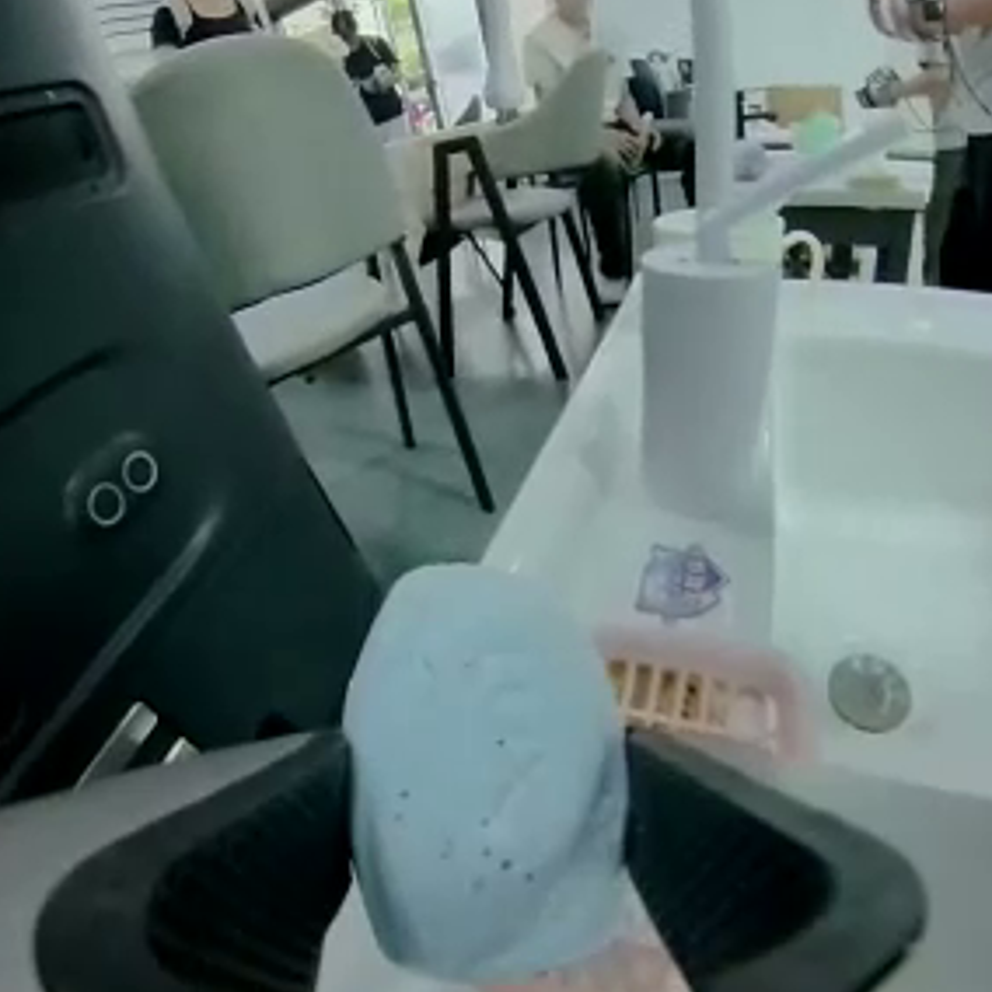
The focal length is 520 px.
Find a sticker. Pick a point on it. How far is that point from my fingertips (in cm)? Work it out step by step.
Where the fingertips would meet: at (522, 722), depth ~ 11.0 cm
Sticker: at (682, 585), depth ~ 20.5 cm
Forward = object depth - fingertip depth = 20.5 - 11.0 = 9.5 cm
Right of the fingertips ~ 7.2 cm
Down from the fingertips ~ -1.1 cm
Total distance = sqrt(forward**2 + right**2 + down**2) = sqrt(9.5**2 + 7.2**2 + (-1.1)**2) = 12.0 cm
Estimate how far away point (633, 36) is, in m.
3.196
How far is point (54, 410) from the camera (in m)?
0.193
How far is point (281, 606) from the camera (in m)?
0.337
